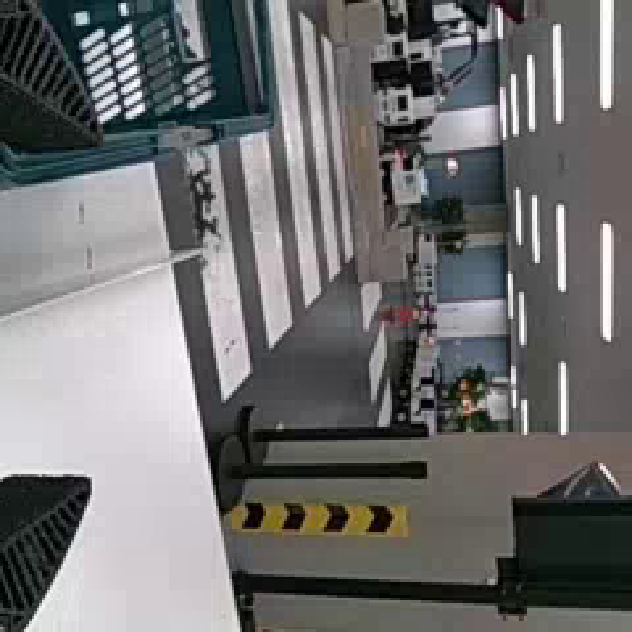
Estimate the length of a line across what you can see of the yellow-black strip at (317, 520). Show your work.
Actual size ≈ 78.1 cm
Edges: (230, 520), (406, 520)
Apparent size = 406 - 230 = 176 px
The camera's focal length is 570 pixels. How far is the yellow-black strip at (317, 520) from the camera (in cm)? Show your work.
Depth = focal length × actual size / apparent size = 570 × 78.1 / 176 = 252.9 cm
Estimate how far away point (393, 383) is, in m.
9.363
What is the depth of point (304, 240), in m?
4.232
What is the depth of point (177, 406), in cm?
59.2
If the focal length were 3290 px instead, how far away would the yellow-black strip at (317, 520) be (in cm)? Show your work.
Depth = focal length × actual size / apparent size = 3290 × 78.1 / 176 = 1459.9 cm
